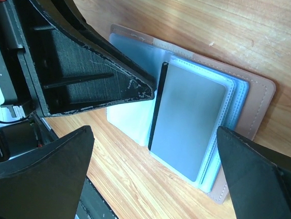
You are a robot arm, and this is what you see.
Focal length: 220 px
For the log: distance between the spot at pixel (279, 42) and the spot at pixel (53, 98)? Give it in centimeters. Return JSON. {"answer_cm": 15.5}
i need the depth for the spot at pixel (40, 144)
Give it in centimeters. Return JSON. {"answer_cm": 45.1}
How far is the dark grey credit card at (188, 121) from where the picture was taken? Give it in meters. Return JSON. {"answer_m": 0.168}
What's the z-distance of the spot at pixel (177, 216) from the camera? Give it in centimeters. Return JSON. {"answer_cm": 21.9}
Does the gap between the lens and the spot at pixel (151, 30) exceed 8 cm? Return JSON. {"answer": true}
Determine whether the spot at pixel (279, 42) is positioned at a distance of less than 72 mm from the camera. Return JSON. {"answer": false}
